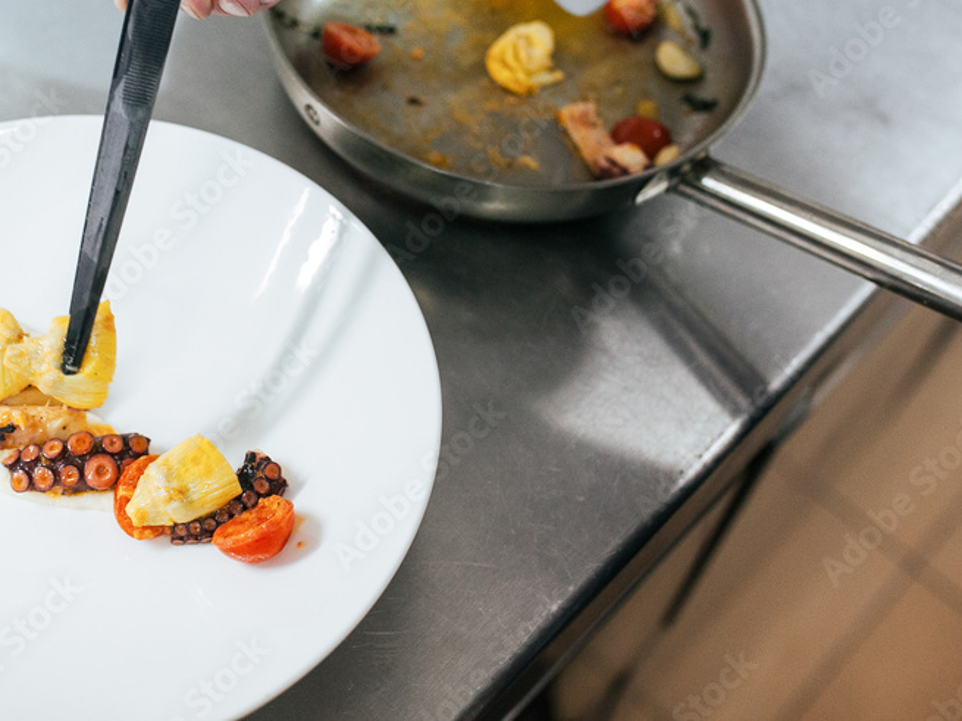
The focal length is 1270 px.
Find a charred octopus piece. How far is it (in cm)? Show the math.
Location: (74, 461)
Edges: (9, 473), (150, 447)
Size in pixels = sqrt((150 - 9)^2 + (473 - 447)^2) = 143 px
Physical size ≈ 5.6 cm
Depth = focal length * physical size / size in pixels = 1270 * 5.6 / 143 = 49.7 cm
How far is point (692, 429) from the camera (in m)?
0.580
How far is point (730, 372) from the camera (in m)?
0.599
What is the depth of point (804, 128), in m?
0.698
